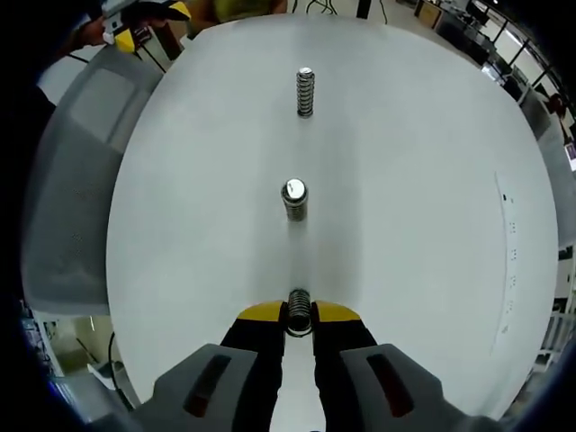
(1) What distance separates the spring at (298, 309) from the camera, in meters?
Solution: 0.110
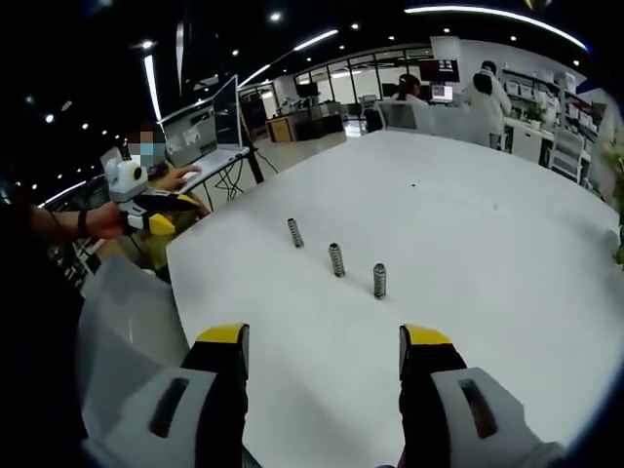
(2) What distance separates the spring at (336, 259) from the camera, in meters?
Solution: 0.285
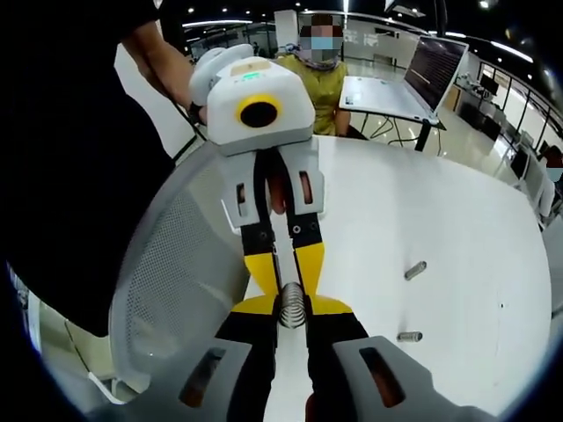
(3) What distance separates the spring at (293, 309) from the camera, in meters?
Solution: 0.106
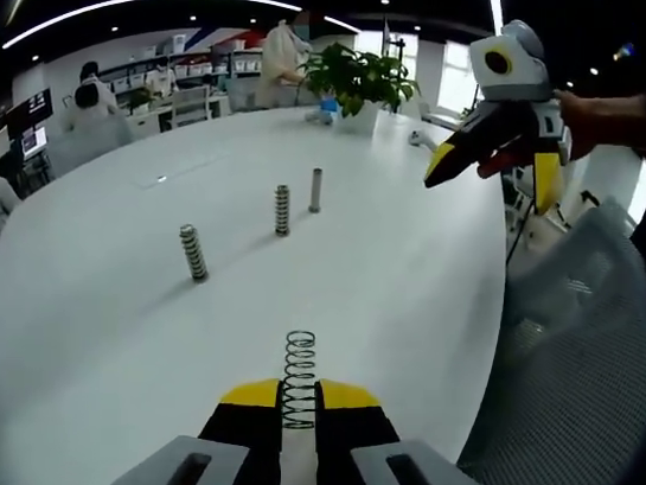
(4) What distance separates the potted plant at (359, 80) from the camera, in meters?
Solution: 0.672
